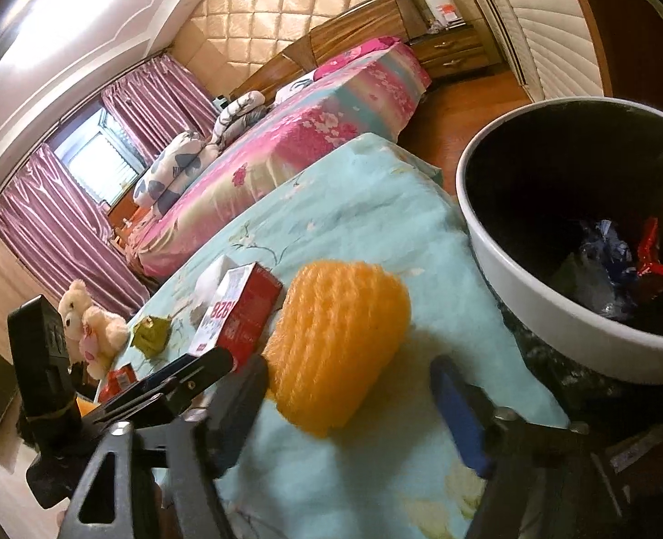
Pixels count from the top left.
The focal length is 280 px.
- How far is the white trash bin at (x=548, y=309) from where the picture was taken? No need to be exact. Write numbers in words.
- Six centimetres
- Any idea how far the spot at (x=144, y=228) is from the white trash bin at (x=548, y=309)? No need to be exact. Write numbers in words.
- Two hundred thirty-three centimetres
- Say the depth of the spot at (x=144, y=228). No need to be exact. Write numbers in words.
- One hundred eighty-two centimetres
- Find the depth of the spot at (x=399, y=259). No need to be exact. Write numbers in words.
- Eighteen centimetres
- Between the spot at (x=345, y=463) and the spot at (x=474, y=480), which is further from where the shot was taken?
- The spot at (x=345, y=463)
